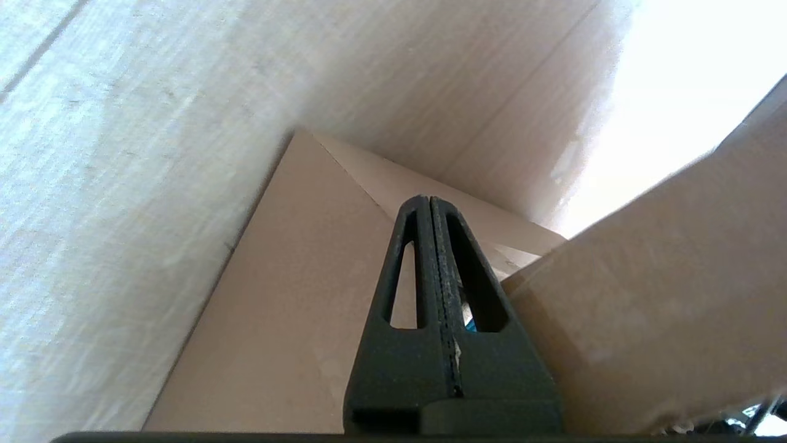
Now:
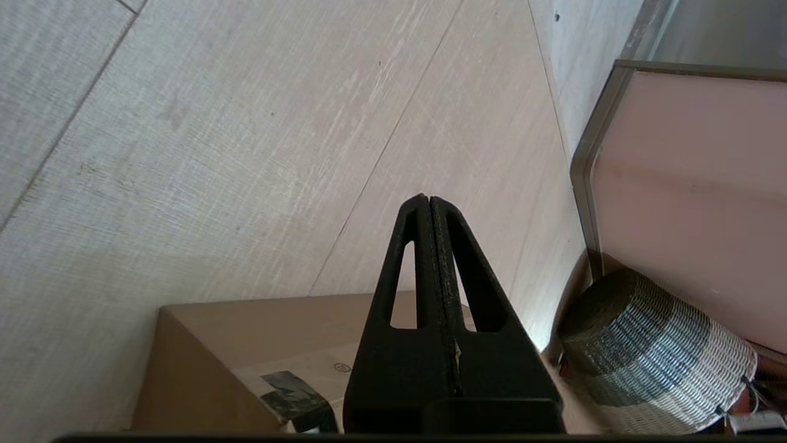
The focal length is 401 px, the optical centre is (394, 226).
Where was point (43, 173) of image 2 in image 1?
out of view
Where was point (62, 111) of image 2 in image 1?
out of view
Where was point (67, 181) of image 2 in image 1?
out of view
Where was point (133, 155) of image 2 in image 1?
out of view
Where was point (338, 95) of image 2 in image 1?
out of view
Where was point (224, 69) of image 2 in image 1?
out of view
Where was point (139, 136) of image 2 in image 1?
out of view
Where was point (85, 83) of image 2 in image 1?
out of view
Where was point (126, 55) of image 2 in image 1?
out of view
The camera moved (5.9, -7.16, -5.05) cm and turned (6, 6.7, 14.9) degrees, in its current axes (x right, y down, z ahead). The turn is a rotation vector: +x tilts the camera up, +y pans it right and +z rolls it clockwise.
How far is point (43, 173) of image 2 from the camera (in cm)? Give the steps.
In image 1: out of view, so can't triangulate
Depth ~ 17.8 cm
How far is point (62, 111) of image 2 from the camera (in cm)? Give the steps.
In image 1: out of view, so can't triangulate
Depth ~ 17.6 cm
